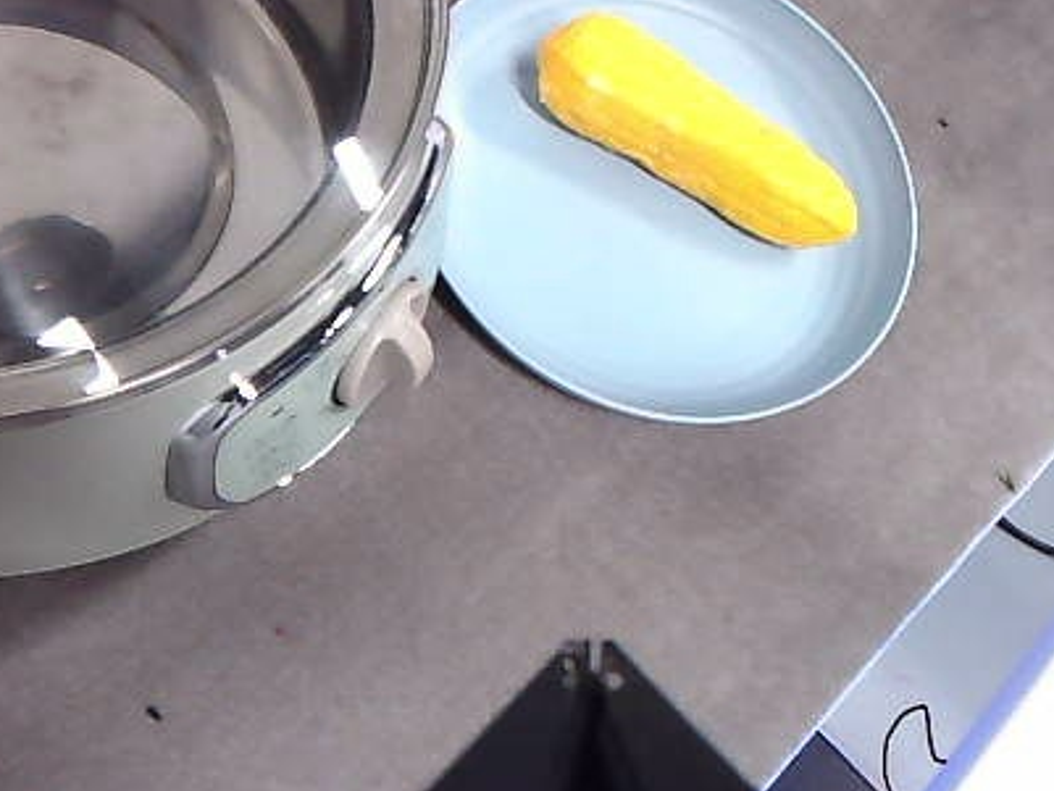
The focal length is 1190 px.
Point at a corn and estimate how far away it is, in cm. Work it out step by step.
Pixel: (613, 82)
Edges: (546, 40), (851, 236)
Span in pixels = √((851 - 546)² + (236 - 40)²) = 363 px
True span ≈ 13.4 cm
Depth = focal length × true span / span in pixels = 1190 × 13.4 / 363 = 43.9 cm
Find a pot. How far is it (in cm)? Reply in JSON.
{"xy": [93, 143], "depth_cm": 36.0}
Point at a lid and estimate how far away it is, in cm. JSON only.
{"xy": [35, 177], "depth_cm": 35.4}
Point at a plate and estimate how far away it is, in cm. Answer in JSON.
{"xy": [608, 279], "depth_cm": 43.0}
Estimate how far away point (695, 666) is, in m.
0.40
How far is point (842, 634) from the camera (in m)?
0.42
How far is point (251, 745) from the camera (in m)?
0.36
